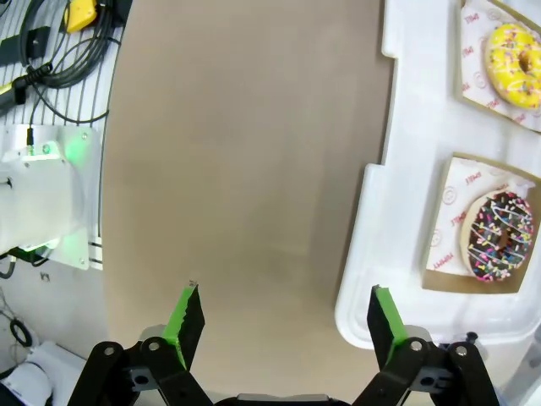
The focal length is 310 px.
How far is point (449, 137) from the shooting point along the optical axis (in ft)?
0.859

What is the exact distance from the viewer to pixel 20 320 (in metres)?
1.422

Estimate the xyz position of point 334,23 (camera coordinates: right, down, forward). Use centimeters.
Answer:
(6.0, -17.9, 25.3)

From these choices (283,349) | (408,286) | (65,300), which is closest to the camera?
(408,286)

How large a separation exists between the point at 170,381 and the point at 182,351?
2.6 centimetres

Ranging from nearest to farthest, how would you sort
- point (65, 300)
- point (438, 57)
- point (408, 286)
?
1. point (438, 57)
2. point (408, 286)
3. point (65, 300)

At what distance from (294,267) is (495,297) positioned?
256 mm

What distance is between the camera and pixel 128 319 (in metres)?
0.328

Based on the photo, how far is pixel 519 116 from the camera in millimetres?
247

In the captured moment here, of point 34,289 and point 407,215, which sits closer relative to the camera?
point 407,215

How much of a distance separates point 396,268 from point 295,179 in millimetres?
136

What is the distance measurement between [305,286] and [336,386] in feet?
0.497

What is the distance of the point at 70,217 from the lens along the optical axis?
1.405 ft

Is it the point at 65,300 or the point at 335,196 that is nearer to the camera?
the point at 335,196

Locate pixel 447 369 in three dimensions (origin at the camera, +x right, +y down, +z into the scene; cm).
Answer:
(5.8, 5.3, 8.0)

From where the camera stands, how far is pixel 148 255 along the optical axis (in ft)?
1.013

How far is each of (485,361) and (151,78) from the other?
545 mm

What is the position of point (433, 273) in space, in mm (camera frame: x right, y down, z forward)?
(169, 66, 286)

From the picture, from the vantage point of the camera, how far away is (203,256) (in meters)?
0.306

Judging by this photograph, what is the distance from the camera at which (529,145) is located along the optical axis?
25.4cm

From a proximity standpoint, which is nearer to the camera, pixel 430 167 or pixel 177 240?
pixel 430 167

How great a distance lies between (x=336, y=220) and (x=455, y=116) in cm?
16.1

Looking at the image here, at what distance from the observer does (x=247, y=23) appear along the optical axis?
25.7cm
